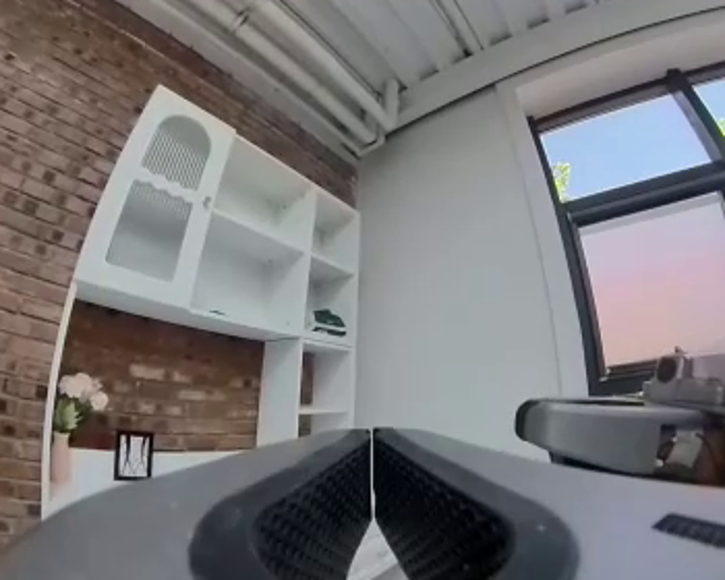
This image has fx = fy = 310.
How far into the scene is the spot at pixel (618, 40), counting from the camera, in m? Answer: 1.12 metres
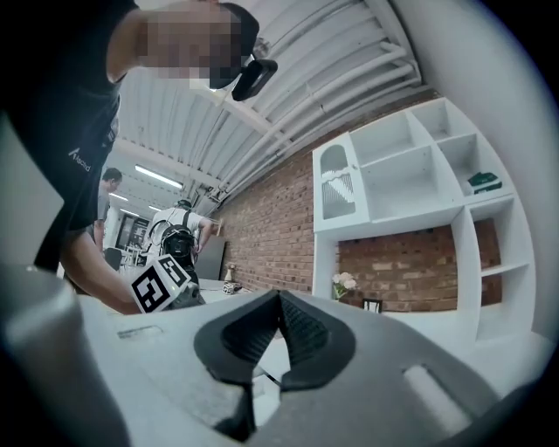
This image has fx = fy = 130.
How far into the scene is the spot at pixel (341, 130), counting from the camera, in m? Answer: 1.23 metres
